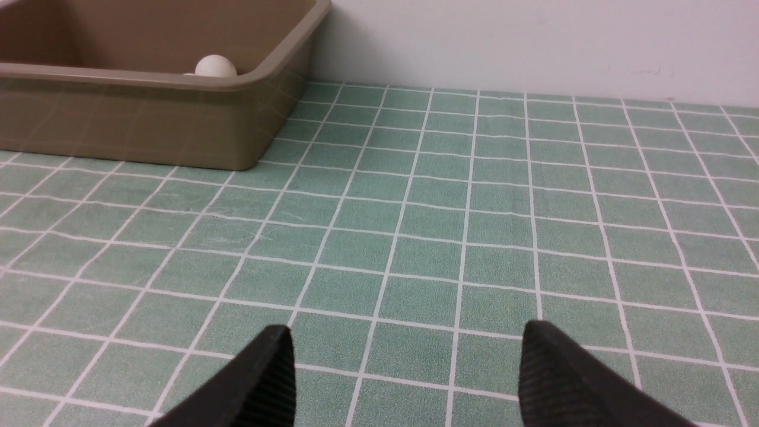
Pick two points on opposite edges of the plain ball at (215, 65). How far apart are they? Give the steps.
Actual size ~ 3.5 cm
Edges: (197, 64), (234, 67)
Size in the image = sqrt((234 - 197)**2 + (67 - 64)**2) = 37 px
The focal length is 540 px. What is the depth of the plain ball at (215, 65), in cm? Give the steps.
Distance from the camera = focal length * actual size / size in the image = 540 * 3.5 / 37 = 51.1 cm
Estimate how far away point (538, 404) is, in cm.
10.6
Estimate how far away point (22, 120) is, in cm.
42.8
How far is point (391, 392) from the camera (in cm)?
27.8
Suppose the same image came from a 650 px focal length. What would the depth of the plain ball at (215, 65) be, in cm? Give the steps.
Distance from the camera = focal length * actual size / size in the image = 650 * 3.5 / 37 = 61.5 cm
